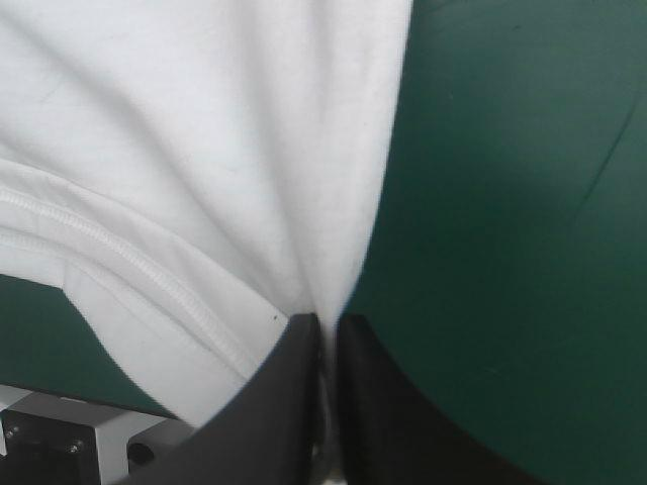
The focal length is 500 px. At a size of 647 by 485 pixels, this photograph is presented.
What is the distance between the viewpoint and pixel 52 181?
195mm

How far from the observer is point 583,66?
15.4 centimetres

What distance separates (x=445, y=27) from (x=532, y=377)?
0.129 metres

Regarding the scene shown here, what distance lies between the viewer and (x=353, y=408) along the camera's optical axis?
89 mm

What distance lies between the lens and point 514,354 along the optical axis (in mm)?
186

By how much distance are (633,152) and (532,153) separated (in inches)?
1.15

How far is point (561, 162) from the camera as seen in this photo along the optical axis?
0.535 feet

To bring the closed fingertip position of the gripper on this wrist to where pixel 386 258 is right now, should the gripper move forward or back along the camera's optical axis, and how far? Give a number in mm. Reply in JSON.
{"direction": "forward", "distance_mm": 65}

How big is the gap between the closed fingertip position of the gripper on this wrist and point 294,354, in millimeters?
27

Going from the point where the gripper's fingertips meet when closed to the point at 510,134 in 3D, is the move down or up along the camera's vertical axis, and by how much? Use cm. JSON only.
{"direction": "up", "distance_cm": 6.0}

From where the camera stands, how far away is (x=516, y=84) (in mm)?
159

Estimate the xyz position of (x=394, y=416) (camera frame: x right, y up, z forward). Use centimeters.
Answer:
(1.1, -3.0, 7.6)

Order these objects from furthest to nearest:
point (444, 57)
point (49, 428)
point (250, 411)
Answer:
point (49, 428), point (444, 57), point (250, 411)

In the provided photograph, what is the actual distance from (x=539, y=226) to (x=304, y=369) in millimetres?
113

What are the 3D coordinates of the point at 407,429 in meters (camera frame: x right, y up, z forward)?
(0.012, -0.031, 0.073)

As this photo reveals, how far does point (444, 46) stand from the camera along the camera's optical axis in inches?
6.36

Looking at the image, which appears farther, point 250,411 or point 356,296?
point 356,296

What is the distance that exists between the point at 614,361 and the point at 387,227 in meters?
0.092

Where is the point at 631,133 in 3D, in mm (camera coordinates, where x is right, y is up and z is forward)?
(95, 26, 156)

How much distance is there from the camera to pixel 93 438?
1.080 ft

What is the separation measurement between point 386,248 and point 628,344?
3.52 inches

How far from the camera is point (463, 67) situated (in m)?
0.162

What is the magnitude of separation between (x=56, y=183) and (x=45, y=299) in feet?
0.226

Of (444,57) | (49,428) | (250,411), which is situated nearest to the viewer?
(250,411)

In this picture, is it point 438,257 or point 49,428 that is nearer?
point 438,257

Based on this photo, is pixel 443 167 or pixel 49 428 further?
pixel 49 428

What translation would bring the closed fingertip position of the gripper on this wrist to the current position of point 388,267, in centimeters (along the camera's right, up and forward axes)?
(2.4, 1.4, 6.6)
